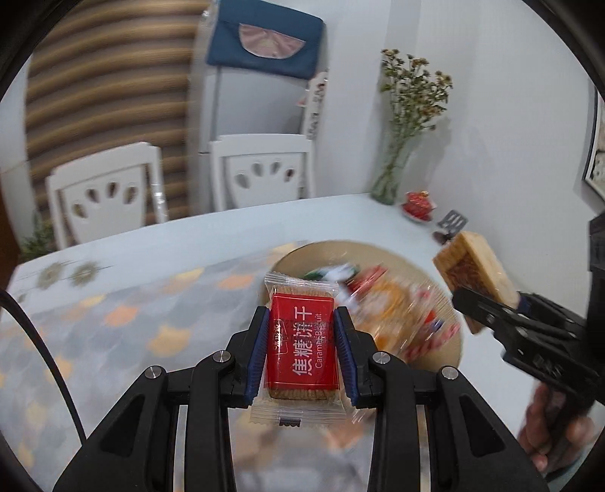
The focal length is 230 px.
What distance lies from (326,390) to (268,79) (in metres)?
1.151

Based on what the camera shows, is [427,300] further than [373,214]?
No

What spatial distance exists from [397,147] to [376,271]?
563 millimetres

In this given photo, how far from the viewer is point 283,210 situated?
1.958 ft

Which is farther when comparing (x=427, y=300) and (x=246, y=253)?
(x=246, y=253)

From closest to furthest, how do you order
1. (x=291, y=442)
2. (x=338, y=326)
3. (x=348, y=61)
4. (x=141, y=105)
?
(x=338, y=326) → (x=291, y=442) → (x=348, y=61) → (x=141, y=105)

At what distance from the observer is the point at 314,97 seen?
0.742 metres

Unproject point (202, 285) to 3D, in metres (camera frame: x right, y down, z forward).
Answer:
(-0.153, 0.051, 0.339)

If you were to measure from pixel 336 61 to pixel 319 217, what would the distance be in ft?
2.029

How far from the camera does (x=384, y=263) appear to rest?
1.175 feet

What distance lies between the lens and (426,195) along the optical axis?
2.171ft

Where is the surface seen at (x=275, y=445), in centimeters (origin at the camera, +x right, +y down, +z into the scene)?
(-2.5, 19.6, 17.6)

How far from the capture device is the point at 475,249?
0.439 feet

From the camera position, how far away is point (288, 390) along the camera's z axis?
0.319 ft

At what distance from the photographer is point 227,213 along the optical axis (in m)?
0.543

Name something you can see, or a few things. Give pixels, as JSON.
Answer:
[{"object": "thin black cable", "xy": [51, 361]}]

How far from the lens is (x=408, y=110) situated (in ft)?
1.877

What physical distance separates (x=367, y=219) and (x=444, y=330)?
0.442 metres
